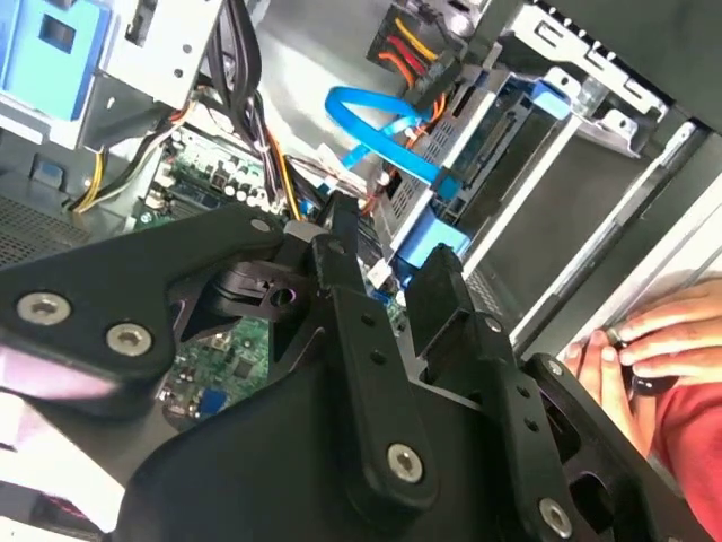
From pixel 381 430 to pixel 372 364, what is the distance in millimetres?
15

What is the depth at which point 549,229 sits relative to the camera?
0.914 ft

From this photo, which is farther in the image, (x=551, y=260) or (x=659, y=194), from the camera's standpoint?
(x=551, y=260)

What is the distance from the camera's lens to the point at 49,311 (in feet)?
0.204

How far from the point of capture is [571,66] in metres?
0.187

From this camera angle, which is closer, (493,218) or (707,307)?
(493,218)

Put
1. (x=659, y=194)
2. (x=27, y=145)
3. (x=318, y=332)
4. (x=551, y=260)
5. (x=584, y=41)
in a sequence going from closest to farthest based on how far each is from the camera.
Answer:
(x=318, y=332), (x=584, y=41), (x=659, y=194), (x=551, y=260), (x=27, y=145)

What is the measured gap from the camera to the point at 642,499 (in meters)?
0.083

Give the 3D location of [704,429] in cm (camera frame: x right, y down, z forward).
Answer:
(47.1, 21.9, 60.3)

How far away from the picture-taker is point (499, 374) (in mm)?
94

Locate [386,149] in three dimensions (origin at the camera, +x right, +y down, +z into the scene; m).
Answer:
(0.011, -0.047, 0.176)

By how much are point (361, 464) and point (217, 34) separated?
0.217 metres

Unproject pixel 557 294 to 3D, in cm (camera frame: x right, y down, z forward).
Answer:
(10.2, 1.3, 22.9)

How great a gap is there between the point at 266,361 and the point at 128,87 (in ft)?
0.899

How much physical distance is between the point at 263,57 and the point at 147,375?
0.311 meters

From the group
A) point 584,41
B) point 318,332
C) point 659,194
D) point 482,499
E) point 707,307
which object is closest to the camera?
point 482,499

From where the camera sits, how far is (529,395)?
9.1 centimetres

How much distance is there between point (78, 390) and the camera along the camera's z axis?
0.060 meters

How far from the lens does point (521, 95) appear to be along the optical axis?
0.198 metres

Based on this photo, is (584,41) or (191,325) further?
(584,41)

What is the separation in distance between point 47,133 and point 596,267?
0.826ft

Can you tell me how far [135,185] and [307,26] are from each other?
0.582ft

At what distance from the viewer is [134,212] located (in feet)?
1.165
